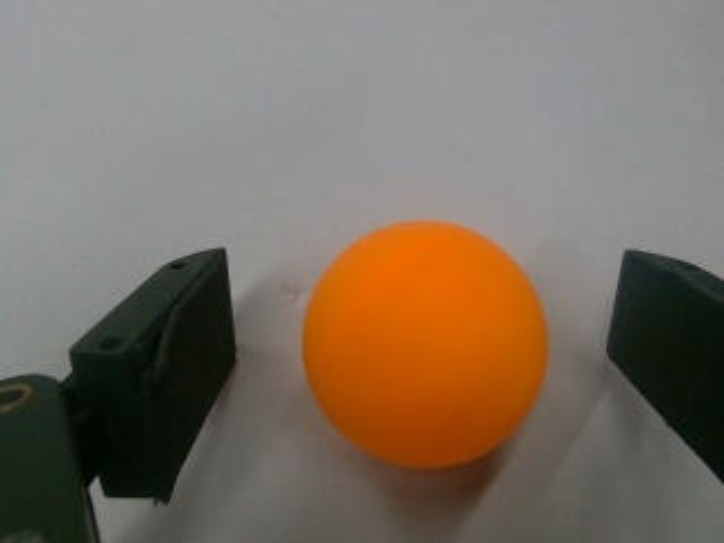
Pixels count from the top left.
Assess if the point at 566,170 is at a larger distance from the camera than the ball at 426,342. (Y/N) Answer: Y.
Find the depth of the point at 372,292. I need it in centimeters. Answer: 7.1 cm.
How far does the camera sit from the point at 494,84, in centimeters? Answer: 13.9 cm.
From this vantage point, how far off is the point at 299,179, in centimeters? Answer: 12.2 cm.
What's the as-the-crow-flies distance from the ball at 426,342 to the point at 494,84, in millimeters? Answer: 98 mm.
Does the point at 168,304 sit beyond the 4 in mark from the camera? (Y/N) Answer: N.
